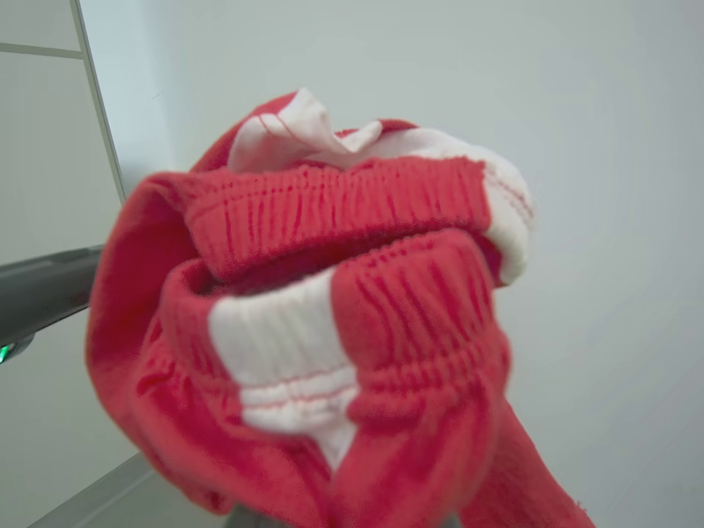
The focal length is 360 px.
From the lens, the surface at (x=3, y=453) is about 518 mm away.
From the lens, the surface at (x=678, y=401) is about 399 mm away.
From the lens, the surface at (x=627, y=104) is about 366 mm away.
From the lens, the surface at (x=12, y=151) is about 478 mm away.
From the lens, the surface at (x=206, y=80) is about 723 mm away.
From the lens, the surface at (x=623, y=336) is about 418 mm away.
